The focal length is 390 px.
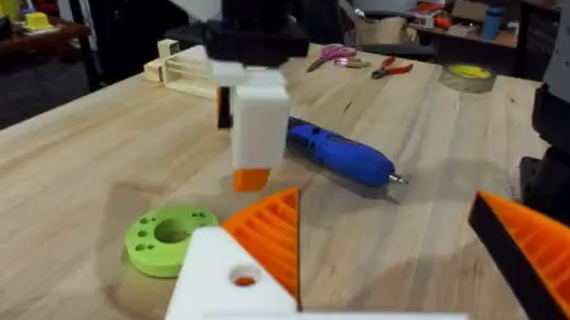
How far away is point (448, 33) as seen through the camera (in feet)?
6.704

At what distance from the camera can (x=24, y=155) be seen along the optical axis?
526 millimetres

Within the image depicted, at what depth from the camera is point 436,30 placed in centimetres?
204.2

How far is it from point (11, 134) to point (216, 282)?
586mm

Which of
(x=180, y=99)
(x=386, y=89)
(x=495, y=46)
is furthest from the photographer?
(x=495, y=46)

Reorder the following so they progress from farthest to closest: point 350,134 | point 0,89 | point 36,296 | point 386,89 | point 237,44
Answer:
point 0,89 → point 386,89 → point 350,134 → point 36,296 → point 237,44

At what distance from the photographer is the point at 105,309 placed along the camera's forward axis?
0.326 meters

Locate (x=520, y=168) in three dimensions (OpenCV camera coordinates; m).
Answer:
(0.308, 0.011, 0.505)

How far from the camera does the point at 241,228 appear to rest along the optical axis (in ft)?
0.530

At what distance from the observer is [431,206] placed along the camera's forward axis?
1.502ft

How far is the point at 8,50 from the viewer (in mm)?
1283

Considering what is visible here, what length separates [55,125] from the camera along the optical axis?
600 millimetres

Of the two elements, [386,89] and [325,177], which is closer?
[325,177]

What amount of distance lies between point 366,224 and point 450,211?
0.107m

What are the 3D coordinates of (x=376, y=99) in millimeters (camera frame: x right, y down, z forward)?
(170, -111, 726)

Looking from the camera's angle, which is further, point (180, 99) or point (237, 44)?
point (180, 99)

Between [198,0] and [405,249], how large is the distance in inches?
11.78

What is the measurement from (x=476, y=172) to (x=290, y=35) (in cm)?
38.6

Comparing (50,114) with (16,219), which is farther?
(50,114)

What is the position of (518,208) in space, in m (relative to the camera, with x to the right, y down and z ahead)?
(0.103, 0.021, 0.170)

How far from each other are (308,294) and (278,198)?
0.654 feet

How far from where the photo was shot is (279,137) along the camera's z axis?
26.1 cm

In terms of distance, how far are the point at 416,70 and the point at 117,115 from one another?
2.027 ft
